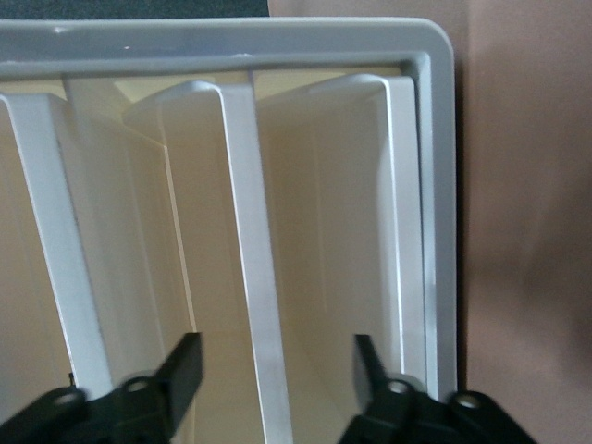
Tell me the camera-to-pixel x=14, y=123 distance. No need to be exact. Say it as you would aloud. Eleven centimetres
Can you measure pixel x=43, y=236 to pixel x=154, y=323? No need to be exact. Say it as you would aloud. Thirteen centimetres
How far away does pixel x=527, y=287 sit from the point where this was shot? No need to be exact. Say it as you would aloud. Thirteen centimetres
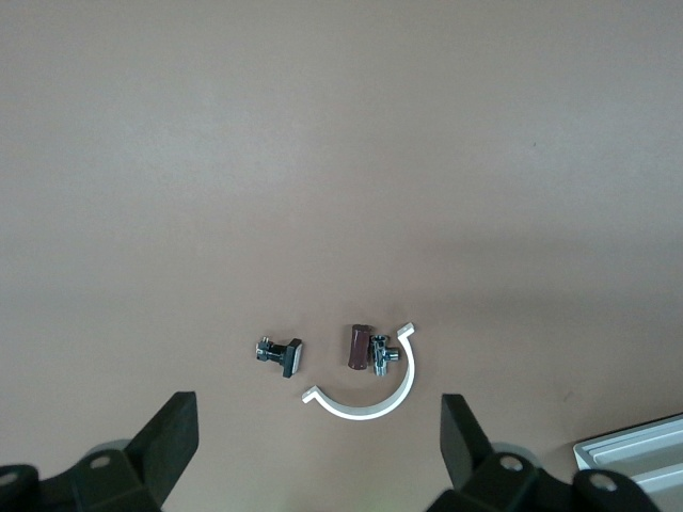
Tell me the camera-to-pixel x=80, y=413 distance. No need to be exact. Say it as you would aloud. Sixty-five centimetres
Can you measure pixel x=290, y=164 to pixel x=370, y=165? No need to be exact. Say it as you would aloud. Eleven centimetres
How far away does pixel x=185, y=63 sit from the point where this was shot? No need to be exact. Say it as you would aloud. Fifty-six centimetres
